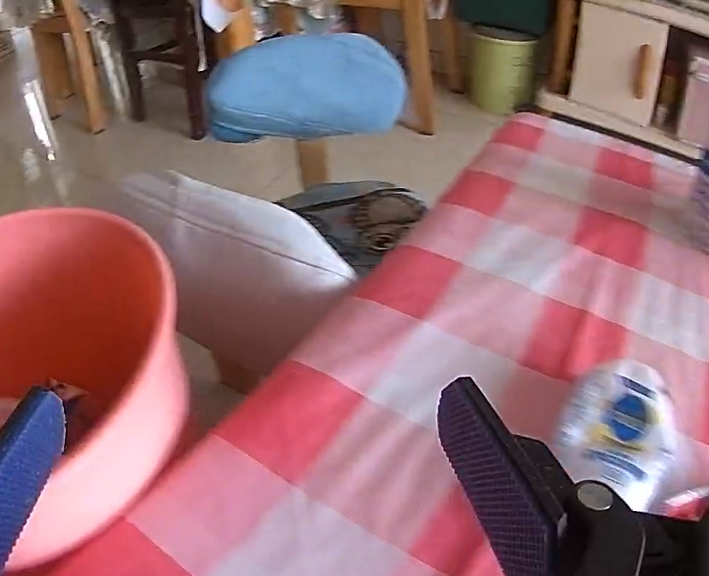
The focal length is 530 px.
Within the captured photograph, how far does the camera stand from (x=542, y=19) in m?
1.251

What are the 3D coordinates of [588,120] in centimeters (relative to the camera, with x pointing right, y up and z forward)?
(66.9, 43.9, 130.0)

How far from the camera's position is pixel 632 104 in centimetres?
119.3

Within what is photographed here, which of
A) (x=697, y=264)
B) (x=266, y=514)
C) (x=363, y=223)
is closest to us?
(x=266, y=514)

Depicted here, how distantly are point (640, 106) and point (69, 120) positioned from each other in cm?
185.1

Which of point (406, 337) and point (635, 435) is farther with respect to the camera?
point (406, 337)

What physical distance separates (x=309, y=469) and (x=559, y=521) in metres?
0.155

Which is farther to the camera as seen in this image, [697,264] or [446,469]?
[697,264]

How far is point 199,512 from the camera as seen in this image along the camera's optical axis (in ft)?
0.645

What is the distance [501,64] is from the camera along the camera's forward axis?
4.513 ft

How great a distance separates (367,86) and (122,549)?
23.24 inches

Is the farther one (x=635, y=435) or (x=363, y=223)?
(x=363, y=223)

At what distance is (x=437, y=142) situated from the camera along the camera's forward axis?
1364 millimetres

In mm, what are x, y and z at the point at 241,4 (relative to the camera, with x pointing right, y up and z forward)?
(-253, 687, 1111)

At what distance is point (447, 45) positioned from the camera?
152.3cm

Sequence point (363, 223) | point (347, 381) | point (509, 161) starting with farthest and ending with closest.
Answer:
point (363, 223), point (509, 161), point (347, 381)

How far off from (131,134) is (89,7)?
0.438m

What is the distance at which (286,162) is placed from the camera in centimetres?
129.0

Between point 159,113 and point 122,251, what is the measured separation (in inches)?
59.22

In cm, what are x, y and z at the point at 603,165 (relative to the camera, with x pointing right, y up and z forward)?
(21.9, 9.9, 40.5)

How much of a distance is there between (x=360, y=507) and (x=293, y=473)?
3.3 centimetres

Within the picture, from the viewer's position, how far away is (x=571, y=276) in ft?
1.000

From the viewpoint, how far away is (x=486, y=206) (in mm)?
360
